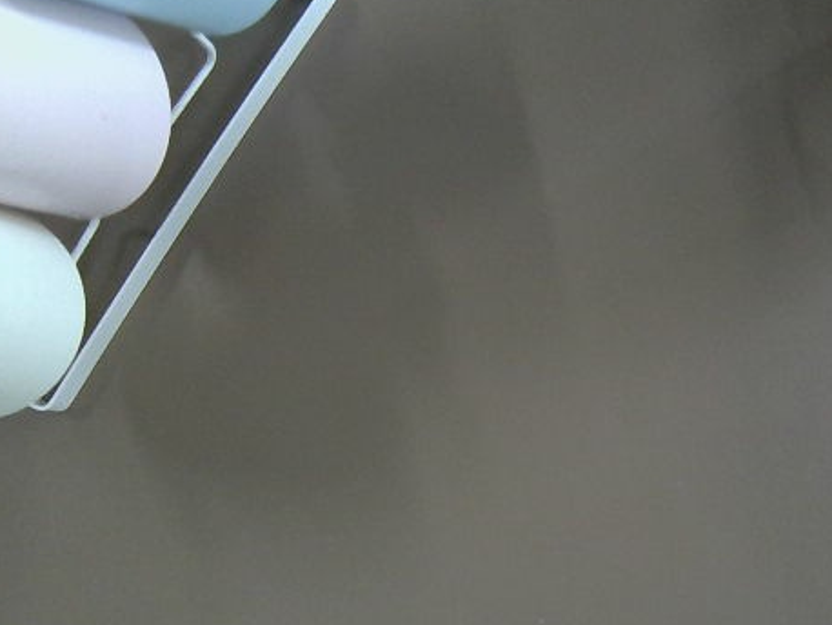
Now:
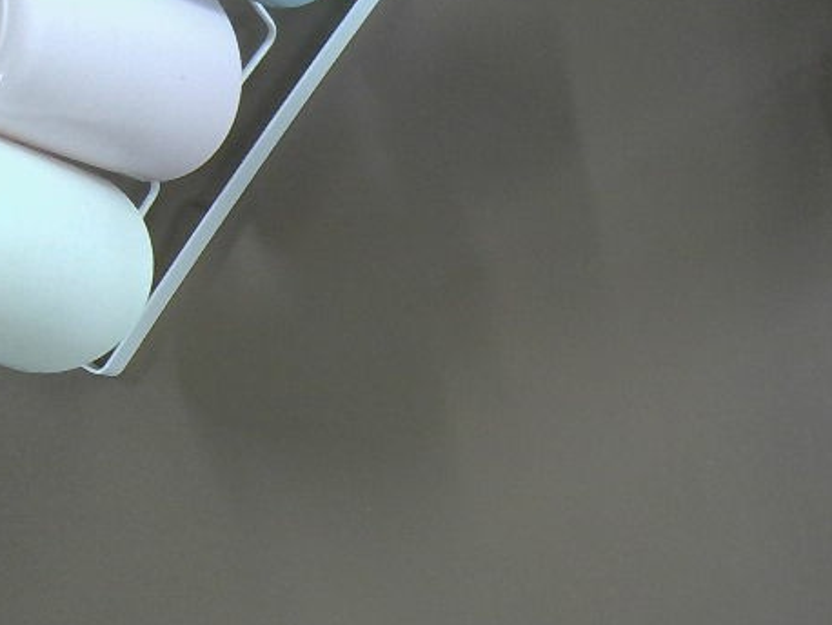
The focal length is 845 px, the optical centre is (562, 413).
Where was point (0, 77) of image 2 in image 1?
out of view
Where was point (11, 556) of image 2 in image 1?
out of view
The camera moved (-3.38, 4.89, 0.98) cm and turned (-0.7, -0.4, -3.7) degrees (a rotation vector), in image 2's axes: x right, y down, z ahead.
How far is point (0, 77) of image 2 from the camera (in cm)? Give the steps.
Same point in image 1: out of view, so can't triangulate
Depth by eye ~ 23.5 cm
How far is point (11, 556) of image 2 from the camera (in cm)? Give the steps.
Same point in image 1: out of view, so can't triangulate
Depth by eye ~ 37.3 cm
